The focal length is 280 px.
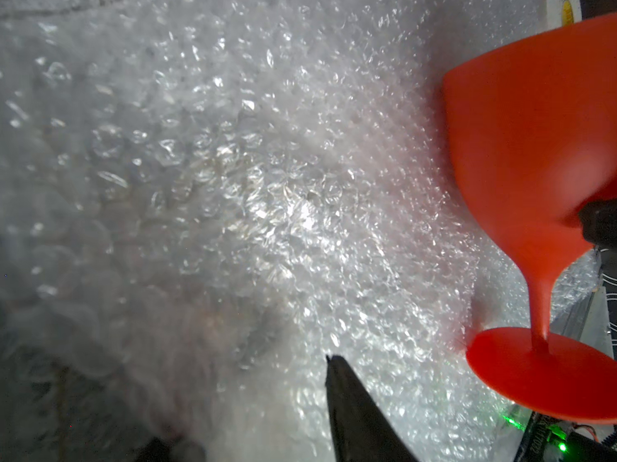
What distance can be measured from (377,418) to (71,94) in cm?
11.0

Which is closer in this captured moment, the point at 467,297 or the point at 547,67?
the point at 547,67

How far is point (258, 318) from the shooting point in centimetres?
10.5

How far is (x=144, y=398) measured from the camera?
8.2 centimetres

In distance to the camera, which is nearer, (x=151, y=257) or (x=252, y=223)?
(x=151, y=257)

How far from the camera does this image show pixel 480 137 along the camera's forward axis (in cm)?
16.2

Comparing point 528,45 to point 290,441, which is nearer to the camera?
point 290,441

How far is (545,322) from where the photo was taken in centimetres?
18.5

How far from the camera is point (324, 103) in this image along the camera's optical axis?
119 mm

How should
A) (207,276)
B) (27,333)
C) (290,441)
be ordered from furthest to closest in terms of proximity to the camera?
(290,441) > (207,276) > (27,333)

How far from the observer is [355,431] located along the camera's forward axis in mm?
69

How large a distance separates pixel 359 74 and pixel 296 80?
0.04 metres

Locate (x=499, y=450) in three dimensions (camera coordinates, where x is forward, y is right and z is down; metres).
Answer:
(0.246, 0.150, 0.164)

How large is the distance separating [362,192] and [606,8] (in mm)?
431

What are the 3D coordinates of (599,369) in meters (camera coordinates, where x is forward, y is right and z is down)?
(0.178, 0.162, 0.072)

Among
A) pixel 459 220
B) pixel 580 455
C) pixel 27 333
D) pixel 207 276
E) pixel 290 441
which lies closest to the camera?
pixel 27 333

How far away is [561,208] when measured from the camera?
6.00 inches

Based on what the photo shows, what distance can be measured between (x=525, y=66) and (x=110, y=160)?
7.12 inches

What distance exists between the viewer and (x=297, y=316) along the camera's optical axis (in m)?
0.12

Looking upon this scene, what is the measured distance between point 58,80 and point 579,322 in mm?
529

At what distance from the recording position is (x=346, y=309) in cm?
13.3

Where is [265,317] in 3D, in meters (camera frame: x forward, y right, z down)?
(0.106, -0.017, 0.031)

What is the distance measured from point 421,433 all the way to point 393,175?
14.3 centimetres
